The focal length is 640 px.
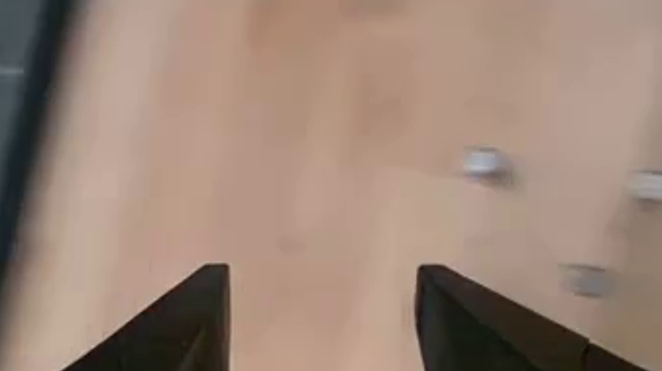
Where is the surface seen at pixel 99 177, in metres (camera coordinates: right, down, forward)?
(-0.130, -0.004, 0.346)

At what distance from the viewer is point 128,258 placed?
334mm

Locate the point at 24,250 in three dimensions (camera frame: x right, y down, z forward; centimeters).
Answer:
(-18.0, 3.8, 35.8)

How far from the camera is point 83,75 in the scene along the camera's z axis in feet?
1.173

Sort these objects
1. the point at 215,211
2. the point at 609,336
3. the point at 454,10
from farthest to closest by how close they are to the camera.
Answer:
the point at 215,211, the point at 454,10, the point at 609,336

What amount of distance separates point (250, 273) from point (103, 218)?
0.096m

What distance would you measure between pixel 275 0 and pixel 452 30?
9.0 centimetres

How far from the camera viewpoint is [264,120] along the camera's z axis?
31.3 cm

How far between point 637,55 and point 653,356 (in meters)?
0.115

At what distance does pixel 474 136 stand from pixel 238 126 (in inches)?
4.54

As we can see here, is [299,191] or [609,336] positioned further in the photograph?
[299,191]

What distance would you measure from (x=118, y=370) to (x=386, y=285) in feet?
0.739

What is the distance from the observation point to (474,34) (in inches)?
11.06

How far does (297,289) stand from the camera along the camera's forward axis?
29.9 centimetres

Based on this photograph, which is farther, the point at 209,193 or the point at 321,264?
the point at 209,193

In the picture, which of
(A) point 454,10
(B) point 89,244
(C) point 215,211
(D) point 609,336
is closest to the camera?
(D) point 609,336

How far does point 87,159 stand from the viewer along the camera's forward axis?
350 millimetres

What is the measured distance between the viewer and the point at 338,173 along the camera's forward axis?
0.974 ft

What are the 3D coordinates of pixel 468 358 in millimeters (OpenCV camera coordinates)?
(18, 23, 88)

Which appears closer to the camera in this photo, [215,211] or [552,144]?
[552,144]

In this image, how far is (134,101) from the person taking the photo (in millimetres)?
342

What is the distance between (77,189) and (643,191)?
0.921 feet

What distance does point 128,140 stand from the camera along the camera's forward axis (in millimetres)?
341
